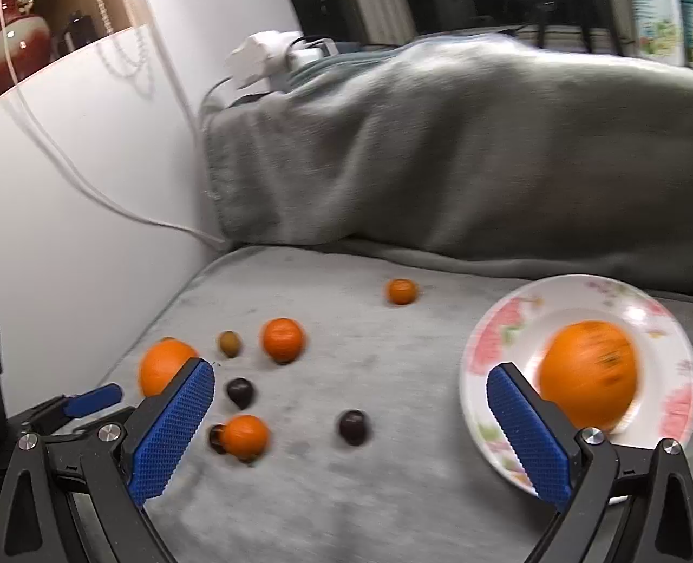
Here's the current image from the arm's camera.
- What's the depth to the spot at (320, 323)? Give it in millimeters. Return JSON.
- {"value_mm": 325}
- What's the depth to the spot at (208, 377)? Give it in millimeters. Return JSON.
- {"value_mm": 103}
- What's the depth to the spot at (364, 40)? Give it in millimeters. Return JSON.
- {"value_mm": 818}
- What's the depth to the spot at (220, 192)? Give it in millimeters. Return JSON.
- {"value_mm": 418}
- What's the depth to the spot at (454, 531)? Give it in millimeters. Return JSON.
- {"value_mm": 151}
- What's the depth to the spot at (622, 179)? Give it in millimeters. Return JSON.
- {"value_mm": 179}
